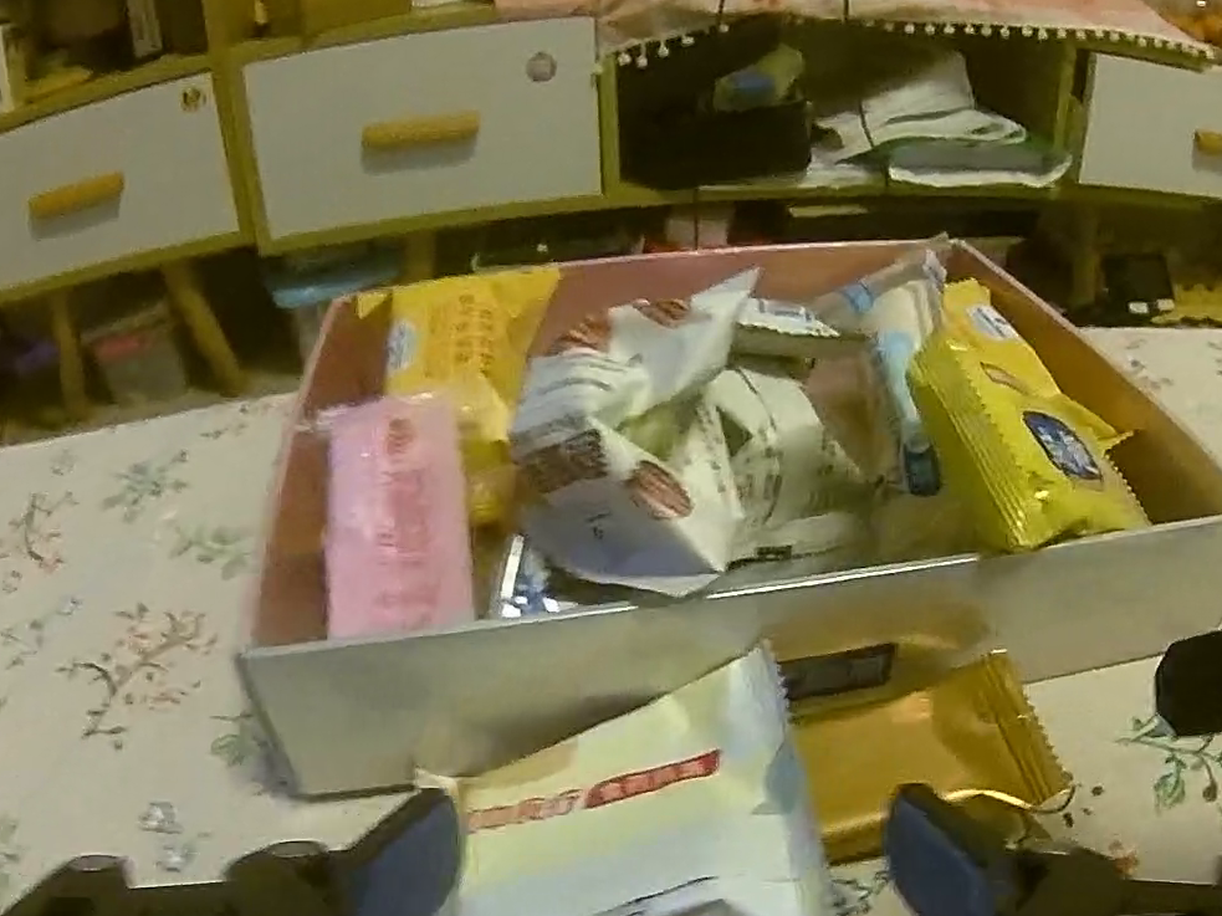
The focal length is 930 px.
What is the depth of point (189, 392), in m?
1.020
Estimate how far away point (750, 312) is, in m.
0.242
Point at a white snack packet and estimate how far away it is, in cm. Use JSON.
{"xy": [618, 448], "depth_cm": 18.3}
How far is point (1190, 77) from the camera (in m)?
0.890
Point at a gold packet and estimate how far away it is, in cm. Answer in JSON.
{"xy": [971, 733], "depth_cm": 19.4}
